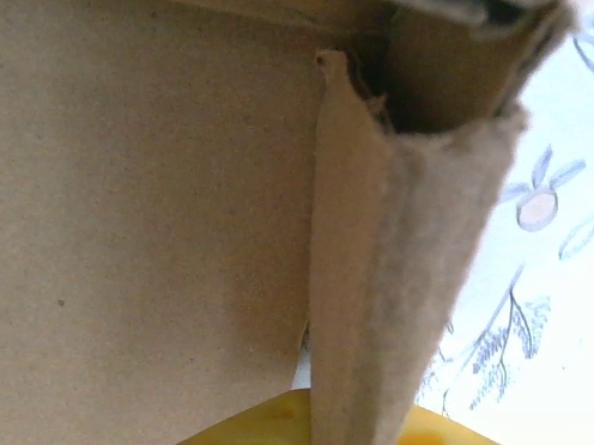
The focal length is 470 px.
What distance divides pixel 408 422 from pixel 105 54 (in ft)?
0.244

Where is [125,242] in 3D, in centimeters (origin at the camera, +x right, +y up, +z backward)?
(-3.2, -0.4, -8.9)

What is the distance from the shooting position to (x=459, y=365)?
107mm

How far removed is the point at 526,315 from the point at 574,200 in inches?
1.12

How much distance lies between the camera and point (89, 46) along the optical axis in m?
0.072

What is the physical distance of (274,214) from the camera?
8.7 centimetres

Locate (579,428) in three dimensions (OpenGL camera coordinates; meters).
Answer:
(0.077, -0.056, -0.121)

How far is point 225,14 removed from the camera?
2.79 inches

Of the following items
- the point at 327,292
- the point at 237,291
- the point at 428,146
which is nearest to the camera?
the point at 428,146

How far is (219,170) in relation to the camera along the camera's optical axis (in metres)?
0.082

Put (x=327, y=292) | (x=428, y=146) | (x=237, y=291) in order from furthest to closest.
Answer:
(x=237, y=291)
(x=327, y=292)
(x=428, y=146)

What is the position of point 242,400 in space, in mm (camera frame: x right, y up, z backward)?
(-13, -42, -110)

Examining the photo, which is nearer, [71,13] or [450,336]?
[71,13]

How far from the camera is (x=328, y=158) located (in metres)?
0.071

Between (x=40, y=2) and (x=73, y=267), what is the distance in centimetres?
4.6

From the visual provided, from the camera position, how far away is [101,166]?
0.081 metres

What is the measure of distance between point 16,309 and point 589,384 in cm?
13.3

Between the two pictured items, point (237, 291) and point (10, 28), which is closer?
point (10, 28)

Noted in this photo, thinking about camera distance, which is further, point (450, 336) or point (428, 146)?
point (450, 336)

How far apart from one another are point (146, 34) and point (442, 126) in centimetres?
4.6

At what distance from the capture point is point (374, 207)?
0.048 meters

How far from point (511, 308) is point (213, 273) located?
6.4cm

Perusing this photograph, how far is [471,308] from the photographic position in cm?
9.8
